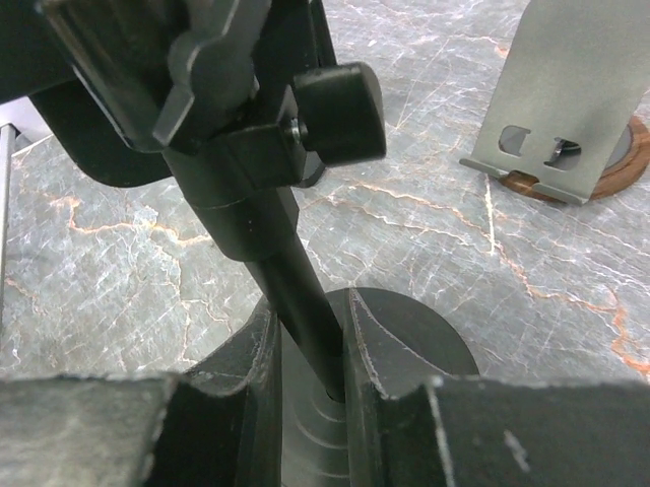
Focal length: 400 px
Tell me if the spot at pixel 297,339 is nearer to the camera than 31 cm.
Yes.
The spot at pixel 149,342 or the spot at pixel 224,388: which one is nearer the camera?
The spot at pixel 224,388.
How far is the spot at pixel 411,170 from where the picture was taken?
26.8 cm.
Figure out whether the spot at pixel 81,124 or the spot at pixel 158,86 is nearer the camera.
The spot at pixel 158,86.
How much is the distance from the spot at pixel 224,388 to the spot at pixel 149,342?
19.6 cm.
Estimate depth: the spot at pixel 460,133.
27.8 cm.
